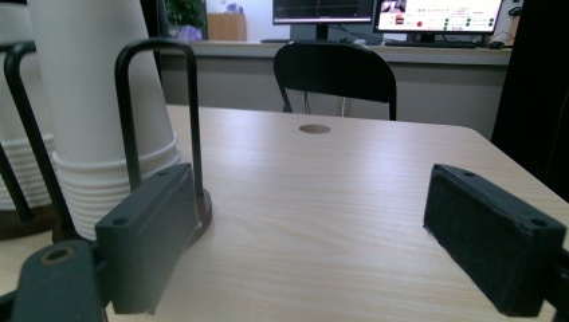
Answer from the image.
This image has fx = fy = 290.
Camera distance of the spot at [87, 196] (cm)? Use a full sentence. The spot at [87, 196] sits 17.4 cm from the camera.
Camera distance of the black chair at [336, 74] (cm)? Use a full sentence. The black chair at [336, 74] sits 93.1 cm from the camera.
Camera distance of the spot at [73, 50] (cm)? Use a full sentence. The spot at [73, 50] sits 14.9 cm from the camera.
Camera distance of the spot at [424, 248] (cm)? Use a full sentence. The spot at [424, 248] sits 20.3 cm from the camera.
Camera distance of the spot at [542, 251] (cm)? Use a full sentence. The spot at [542, 251] sits 6.1 cm from the camera.
